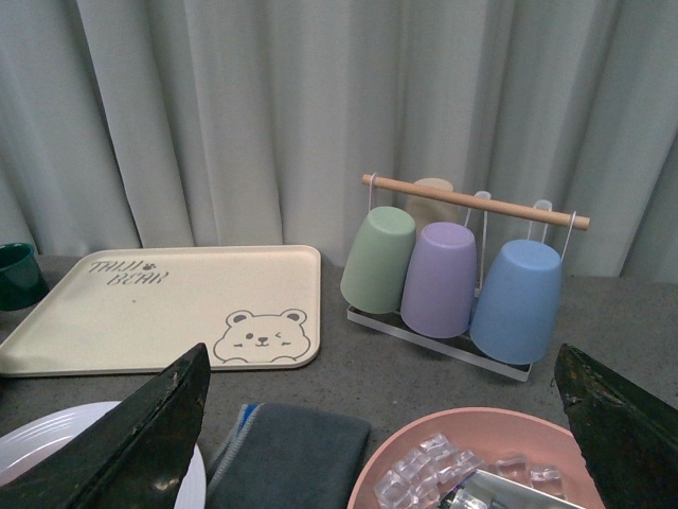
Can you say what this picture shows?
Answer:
It shows a tabletop with assorted kitchenware, including hanging cups, a tray and dishes, in front of a grey curtain.
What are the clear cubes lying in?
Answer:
The clear cubes are in the round pink dish.
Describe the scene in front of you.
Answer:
A dark grey surface holds a cream tray with a bear drawing, a rack of upside-down cups in green, purple and blue, a folded dark cloth, a white plate and a pink dish with clear cubes in it. Grey curtains hang behind everything. The dark fingers of my gripper reach in from both sides.
depth of the spot at (567, 47)
Answer:
514 millimeters
What is the depth value of the plate at (42, 437)?
Answer:
376 millimeters
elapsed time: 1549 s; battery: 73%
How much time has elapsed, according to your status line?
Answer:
1549 s
